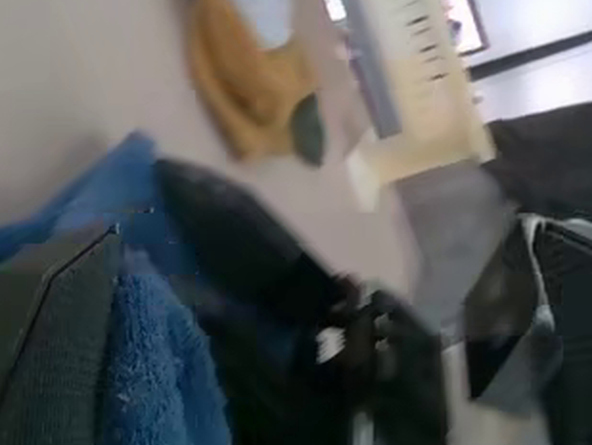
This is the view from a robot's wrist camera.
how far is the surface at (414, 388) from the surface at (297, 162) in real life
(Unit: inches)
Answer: 8.7
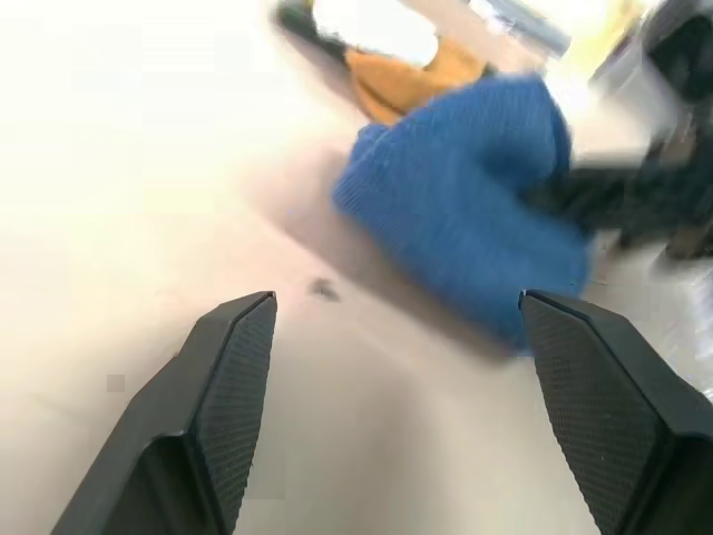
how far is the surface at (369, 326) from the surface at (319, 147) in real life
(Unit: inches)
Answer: 3.4
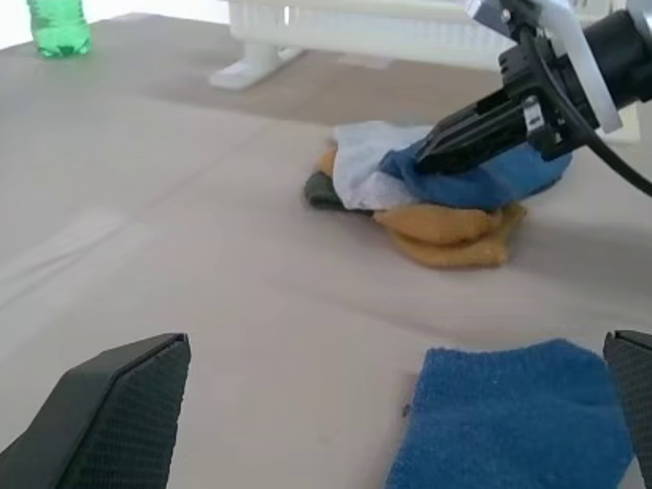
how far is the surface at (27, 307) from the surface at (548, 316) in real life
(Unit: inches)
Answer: 10.2
